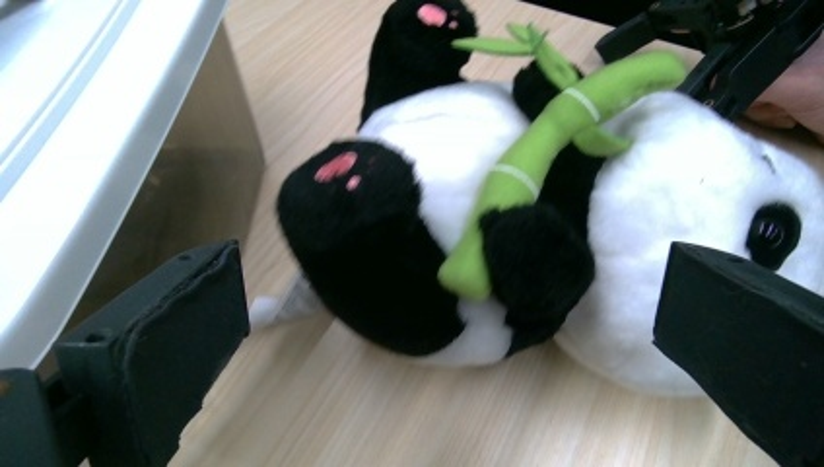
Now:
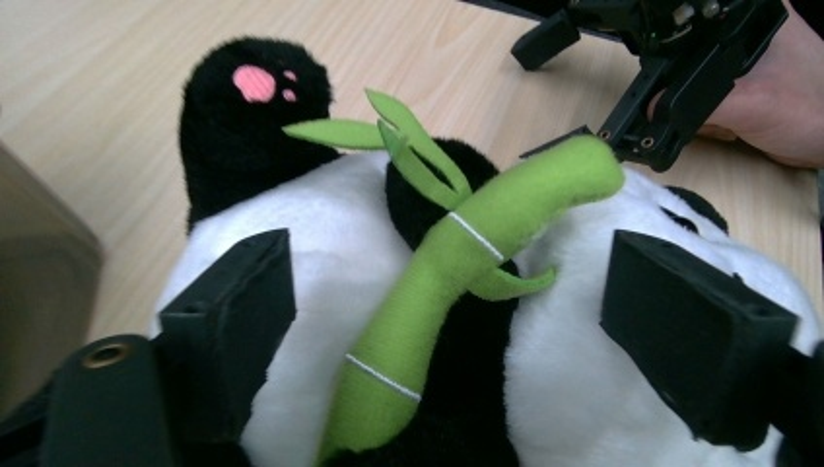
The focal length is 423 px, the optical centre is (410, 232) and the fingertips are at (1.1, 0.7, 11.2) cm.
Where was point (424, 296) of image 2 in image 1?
[545, 137]
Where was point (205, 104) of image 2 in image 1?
[398, 25]
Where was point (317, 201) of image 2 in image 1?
[466, 93]
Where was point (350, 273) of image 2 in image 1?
[492, 130]
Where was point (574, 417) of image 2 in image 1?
[636, 233]
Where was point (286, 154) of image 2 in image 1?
[447, 63]
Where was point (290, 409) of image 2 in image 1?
[449, 204]
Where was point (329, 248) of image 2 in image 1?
[475, 115]
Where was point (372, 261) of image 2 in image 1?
[506, 125]
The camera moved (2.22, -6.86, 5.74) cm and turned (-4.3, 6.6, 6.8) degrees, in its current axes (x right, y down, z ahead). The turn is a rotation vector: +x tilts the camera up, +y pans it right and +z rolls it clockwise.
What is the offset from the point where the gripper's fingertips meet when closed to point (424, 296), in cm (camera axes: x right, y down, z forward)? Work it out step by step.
Same point in image 1: (545, 137)
Lens distortion: small
Corrected for the turn = (545, 137) rotated by (4.3, -6.6, -6.8) degrees = (481, 94)
Disparity in y = 94 - 296 = -202 px
Pixels from centre = 94 - 232 = -138 px
Depth = (focal length * move down - pixels from centre * move ahead) / disparity = (423 * (-6.86) - (-138) * 5.74) / (-202) = (-2901.78 - (-792.12)) / (-202) = -2109.66 / (-202) = 10.4 cm
Right of the camera = (x - centre x) * depth / focal length = (424 - 410) * 10.4 / 423 = 0.3 cm
Down from the camera = (y - centre y) * depth / focal length = (296 - 232) * 10.4 / 423 = 1.6 cm
From the fingertips = (right, down, depth) - fingertips = (0.3, 1.6, 10.4) - (1.1, 0.7, 11.2) = (-0.8, 0.9, -0.8) cm
If I closed now, would that point be between the fingertips? yes
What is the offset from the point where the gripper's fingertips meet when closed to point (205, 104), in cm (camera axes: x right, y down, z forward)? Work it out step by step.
Same point in image 1: (398, 25)
Lens distortion: small
Corrected for the turn = (398, 25) rotated by (4.3, -6.6, -6.8) degrees = (320, -13)
Disparity in y = -13 - 104 = -117 px
Pixels from centre = -13 - 232 = -245 px
Depth = (focal length * move down - pixels from centre * move ahead) / disparity = (423 * (-6.86) - (-245) * 5.74) / (-117) = (-2901.78 - (-1406.3)) / (-117) = -1495.48 / (-117) = 12.8 cm
Right of the camera = (x - centre x) * depth / focal length = (205 - 410) * 12.8 / 423 = -6.2 cm
Down from the camera = (y - centre y) * depth / focal length = (104 - 232) * 12.8 / 423 = -3.9 cm
From the fingertips = (right, down, depth) - fingertips = (-6.2, -3.9, 12.8) - (1.1, 0.7, 11.2) = (-7.3, -4.6, 1.6) cm
If I closed now, would that point be between the fingertips? no
